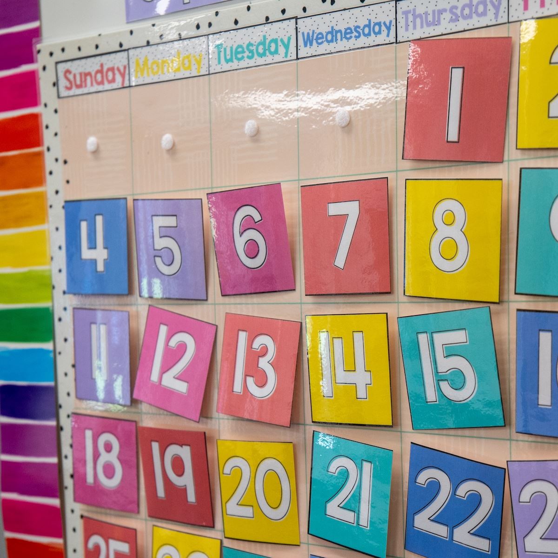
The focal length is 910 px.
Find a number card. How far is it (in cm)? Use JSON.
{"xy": [457, 99], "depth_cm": 52.5}
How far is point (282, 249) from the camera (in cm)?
57.0
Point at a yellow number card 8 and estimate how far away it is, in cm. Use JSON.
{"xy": [454, 239], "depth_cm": 53.0}
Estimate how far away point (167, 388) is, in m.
0.605
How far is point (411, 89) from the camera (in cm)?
53.8
